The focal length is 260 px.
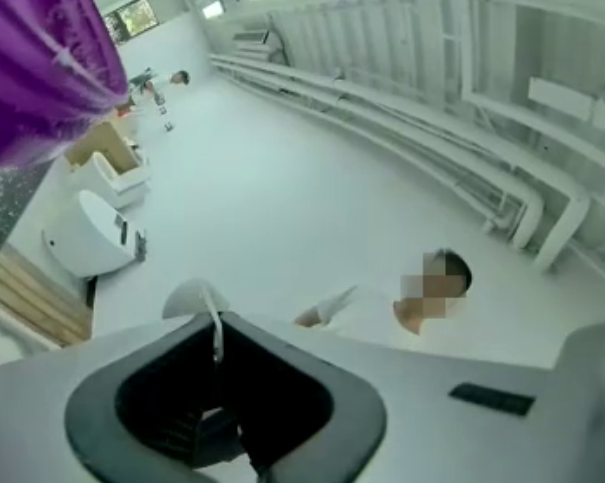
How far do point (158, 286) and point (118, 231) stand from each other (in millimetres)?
515

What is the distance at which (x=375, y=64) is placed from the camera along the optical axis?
188.1 cm

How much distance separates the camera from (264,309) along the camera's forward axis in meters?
1.456

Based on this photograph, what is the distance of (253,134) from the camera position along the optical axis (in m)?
2.608

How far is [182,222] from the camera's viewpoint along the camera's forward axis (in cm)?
194.6

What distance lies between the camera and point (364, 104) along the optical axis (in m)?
1.896

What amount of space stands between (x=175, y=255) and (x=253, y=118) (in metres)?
1.944

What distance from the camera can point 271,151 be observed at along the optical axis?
2.341 m

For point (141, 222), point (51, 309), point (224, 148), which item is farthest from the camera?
point (224, 148)

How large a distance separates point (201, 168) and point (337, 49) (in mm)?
1744

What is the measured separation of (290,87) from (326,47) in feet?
1.819

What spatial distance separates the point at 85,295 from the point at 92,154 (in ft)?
4.229

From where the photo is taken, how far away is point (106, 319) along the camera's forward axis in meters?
1.459

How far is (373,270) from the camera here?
1.489 metres

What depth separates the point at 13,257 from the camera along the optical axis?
0.885 metres

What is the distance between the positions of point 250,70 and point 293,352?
3.906 meters

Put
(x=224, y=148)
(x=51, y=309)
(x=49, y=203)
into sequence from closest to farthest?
1. (x=51, y=309)
2. (x=49, y=203)
3. (x=224, y=148)

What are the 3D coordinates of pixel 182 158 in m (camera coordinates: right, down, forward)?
(-1.300, -0.914, 2.591)

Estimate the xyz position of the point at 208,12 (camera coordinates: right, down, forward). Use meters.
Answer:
(-1.199, -3.533, 2.910)

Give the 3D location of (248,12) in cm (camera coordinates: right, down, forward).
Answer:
(-44.5, -271.7, 237.8)

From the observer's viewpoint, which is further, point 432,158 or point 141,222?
point 141,222

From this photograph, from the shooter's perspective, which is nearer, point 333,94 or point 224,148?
point 333,94

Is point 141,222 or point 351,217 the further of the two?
point 141,222
